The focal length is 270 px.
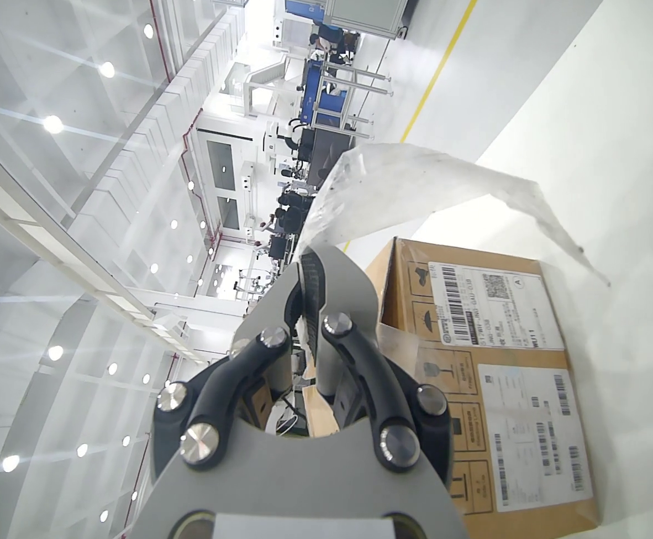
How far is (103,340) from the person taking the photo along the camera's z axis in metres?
4.363

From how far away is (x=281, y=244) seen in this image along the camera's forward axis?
4798mm

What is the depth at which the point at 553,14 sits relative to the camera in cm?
87.5

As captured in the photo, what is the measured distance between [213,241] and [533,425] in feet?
24.520

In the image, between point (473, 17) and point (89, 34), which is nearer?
point (473, 17)

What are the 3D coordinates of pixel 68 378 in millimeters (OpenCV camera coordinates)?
(-3995, 1698, 3660)

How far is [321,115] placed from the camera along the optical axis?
3.392 meters

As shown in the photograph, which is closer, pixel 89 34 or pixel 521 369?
pixel 521 369

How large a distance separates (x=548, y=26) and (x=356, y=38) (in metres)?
4.642

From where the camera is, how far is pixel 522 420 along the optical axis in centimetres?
21.4

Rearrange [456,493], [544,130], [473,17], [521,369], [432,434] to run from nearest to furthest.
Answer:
[432,434] < [456,493] < [521,369] < [544,130] < [473,17]

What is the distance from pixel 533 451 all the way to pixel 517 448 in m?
0.016

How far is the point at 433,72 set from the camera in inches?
73.39

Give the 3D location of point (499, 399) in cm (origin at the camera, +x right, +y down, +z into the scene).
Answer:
(14.2, 10.7, 21.8)

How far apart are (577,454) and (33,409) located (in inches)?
219.05

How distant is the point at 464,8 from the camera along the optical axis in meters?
1.496

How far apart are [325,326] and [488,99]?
167.5 cm

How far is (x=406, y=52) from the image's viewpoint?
2416 mm

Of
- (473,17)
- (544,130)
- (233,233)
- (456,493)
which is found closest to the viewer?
(456,493)

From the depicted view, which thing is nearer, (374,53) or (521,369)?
(521,369)

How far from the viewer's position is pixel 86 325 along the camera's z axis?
13.169 ft

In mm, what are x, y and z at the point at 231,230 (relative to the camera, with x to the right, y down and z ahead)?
(-2582, -1045, 6916)

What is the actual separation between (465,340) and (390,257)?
0.098m
